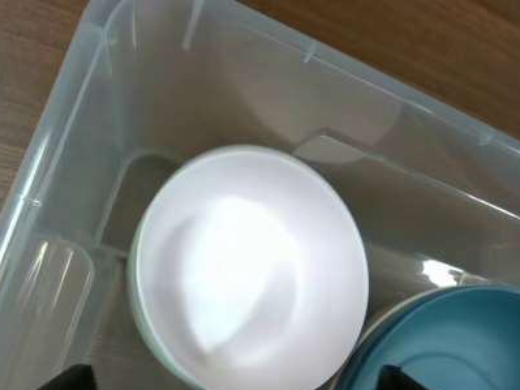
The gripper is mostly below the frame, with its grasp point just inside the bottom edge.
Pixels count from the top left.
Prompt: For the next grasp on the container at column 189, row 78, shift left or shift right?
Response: left

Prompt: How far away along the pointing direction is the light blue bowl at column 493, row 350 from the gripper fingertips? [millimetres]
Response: about 134 millimeters

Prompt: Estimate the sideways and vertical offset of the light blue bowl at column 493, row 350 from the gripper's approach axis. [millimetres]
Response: right: 160 millimeters, then down: 108 millimeters

